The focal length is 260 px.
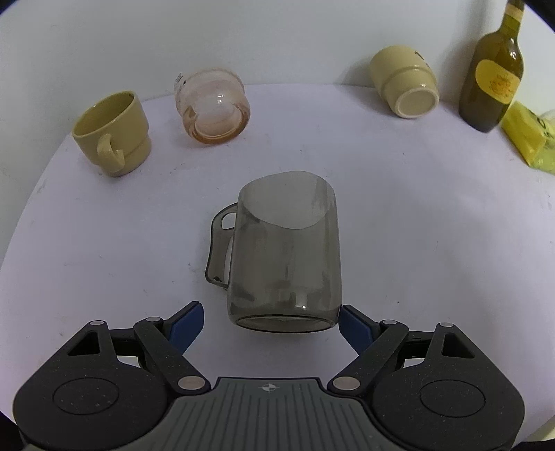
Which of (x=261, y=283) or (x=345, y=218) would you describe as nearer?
(x=261, y=283)

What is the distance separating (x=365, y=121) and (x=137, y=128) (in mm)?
283

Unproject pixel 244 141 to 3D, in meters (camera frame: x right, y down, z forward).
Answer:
(-0.030, -0.123, 0.288)

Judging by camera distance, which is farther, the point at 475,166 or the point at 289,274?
the point at 475,166

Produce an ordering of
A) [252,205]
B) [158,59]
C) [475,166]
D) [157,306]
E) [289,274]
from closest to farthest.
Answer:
[289,274]
[252,205]
[157,306]
[475,166]
[158,59]

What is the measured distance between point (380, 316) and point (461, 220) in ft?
0.49

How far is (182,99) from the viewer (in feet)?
0.80

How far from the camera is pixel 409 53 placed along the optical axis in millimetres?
240

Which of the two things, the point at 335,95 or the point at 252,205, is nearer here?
the point at 252,205

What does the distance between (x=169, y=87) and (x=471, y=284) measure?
490 mm

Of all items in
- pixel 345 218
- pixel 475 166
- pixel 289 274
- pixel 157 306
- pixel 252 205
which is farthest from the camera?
pixel 475 166

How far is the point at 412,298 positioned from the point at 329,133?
0.21m

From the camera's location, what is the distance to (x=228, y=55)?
12.27 inches

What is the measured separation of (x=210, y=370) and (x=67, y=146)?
0.45 metres

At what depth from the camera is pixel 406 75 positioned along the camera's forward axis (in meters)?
0.24

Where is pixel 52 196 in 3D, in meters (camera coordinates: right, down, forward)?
(-0.320, -0.072, 0.278)

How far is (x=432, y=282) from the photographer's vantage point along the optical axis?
0.19 m

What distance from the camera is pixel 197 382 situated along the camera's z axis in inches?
2.40

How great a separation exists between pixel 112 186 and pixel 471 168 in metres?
0.46

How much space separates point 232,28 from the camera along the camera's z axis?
273 mm

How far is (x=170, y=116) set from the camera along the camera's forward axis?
33.1 cm

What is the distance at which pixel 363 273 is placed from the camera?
202mm

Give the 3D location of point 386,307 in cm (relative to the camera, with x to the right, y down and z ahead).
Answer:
(9.2, 4.9, 18.7)
